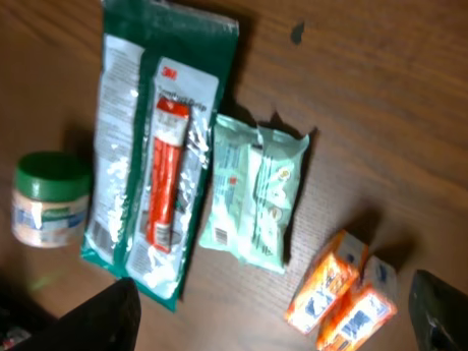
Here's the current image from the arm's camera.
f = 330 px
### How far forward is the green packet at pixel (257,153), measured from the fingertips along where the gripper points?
About 176 millimetres.

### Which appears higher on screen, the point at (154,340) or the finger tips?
The finger tips.

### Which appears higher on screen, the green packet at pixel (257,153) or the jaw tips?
The green packet at pixel (257,153).

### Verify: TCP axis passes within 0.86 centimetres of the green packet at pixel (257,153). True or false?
False.

